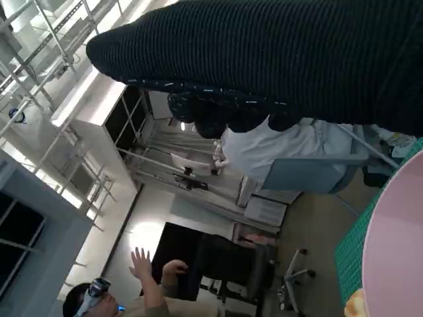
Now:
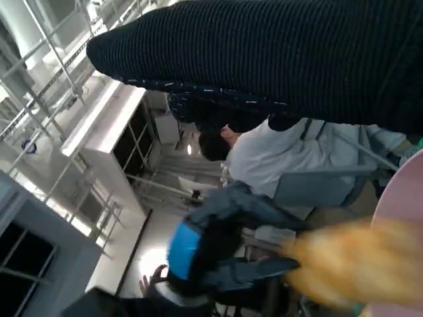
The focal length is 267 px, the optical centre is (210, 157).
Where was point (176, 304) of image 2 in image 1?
moved
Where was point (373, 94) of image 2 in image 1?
on the gripper
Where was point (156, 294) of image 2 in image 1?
moved
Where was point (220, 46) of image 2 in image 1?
moved
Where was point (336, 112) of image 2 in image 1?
on the gripper
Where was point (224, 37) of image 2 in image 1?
moved
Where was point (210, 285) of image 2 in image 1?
moved
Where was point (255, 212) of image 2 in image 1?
moved
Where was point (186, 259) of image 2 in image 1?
moved
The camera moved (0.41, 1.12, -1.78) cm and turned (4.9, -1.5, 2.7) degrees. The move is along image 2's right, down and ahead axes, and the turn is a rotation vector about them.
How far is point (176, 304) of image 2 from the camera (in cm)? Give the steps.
In image 1: it moved, so can't triangulate
Depth by eye ~ 23.8 cm
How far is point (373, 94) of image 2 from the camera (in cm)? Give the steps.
In image 1: it moves with the camera, so can't triangulate
Depth by eye ~ 9.8 cm
